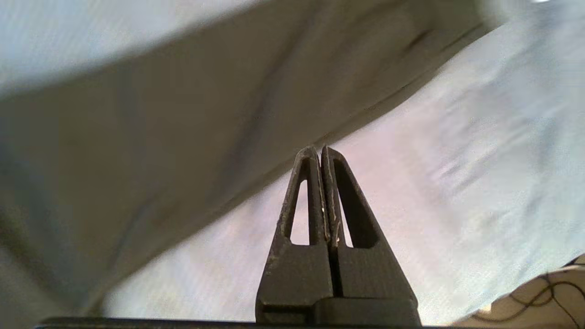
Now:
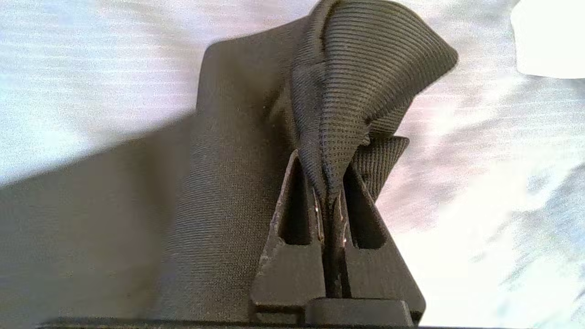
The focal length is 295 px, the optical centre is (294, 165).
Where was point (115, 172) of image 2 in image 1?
[213, 46]
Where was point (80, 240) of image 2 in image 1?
[186, 92]
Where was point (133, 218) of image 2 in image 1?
[224, 79]
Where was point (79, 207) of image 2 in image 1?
[186, 69]
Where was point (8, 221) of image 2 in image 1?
[137, 76]
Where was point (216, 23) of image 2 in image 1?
out of view
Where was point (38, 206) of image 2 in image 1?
[158, 67]
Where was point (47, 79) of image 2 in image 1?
out of view
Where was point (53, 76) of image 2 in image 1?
out of view
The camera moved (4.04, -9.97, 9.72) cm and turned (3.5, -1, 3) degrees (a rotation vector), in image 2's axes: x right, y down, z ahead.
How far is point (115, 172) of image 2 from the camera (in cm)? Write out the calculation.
Match in image 1: (213, 46)
Lens distortion: small
Without the rotation = (213, 46) rotated by (-3.5, 1, -3) degrees = (215, 71)
Disparity in y = 71 - 172 = -101 px
Pixels from centre = 71 - 165 = -94 px
Depth = (focal length × move down - pixels from centre × move ahead) / disparity = (295 × (-9.97) - (-94) × 9.72) / (-101) = (-2941.15 - (-913.68)) / (-101) = -2027.47 / (-101) = 20.1 cm
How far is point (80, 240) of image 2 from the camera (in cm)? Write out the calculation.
Match in image 1: (186, 92)
Lens distortion: small
Without the rotation = (186, 92) rotated by (-3.5, 1, -3) degrees = (190, 117)
Disparity in y = 117 - 240 = -123 px
Pixels from centre = 117 - 165 = -48 px
Depth = (focal length × move down - pixels from centre × move ahead) / disparity = (295 × (-9.97) - (-48) × 9.72) / (-123) = (-2941.15 - (-466.56)) / (-123) = -2474.59 / (-123) = 20.1 cm
